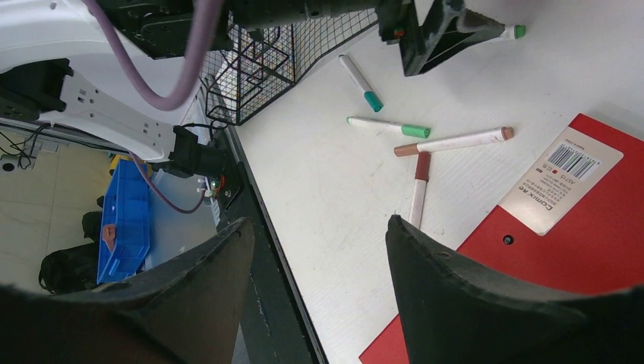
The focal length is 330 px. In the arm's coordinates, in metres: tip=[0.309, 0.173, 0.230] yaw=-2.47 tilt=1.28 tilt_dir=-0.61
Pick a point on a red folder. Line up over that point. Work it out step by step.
Red folder: at (582, 258)
Where the gripper would land: (479, 250)
Offset right in the picture ≈ 0.070 m
Offset up in the picture ≈ -0.010 m
Picture right, in the arm's axes = (cos(yaw), sin(yaw)) = (cos(-2.47), sin(-2.47)) = (-0.783, -0.622)
Picture up, in the arm's axes = (-sin(yaw), cos(yaw)) = (0.622, -0.783)
Move = offset right * picture right + offset up * picture up = 0.070 * (-0.783, -0.622) + (-0.010) * (0.622, -0.783) = (-0.061, -0.036) m
New position = tip + move = (0.309, 0.173) + (-0.061, -0.036) = (0.248, 0.137) m
Length of the move = sqrt((-0.061)^2 + (-0.036)^2) = 0.071 m
Lined up to begin with (within 0.02 m)? 0.071 >= 0.02, so no
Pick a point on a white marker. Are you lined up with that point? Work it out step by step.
White marker: at (361, 83)
Where the gripper would land: (479, 250)
Offset right in the picture ≈ -0.127 m
Offset up in the picture ≈ 0.230 m
Picture right, in the arm's axes = (cos(yaw), sin(yaw)) = (cos(-2.47), sin(-2.47)) = (-0.783, -0.622)
Picture up, in the arm's axes = (-sin(yaw), cos(yaw)) = (0.622, -0.783)
Move = offset right * picture right + offset up * picture up = -0.127 * (-0.783, -0.622) + 0.230 * (0.622, -0.783) = (0.243, -0.101) m
New position = tip + move = (0.309, 0.173) + (0.243, -0.101) = (0.552, 0.072) m
Length of the move = sqrt(0.243^2 + (-0.101)^2) = 0.263 m
Lined up (within 0.02 m)? 0.263 >= 0.02, so no
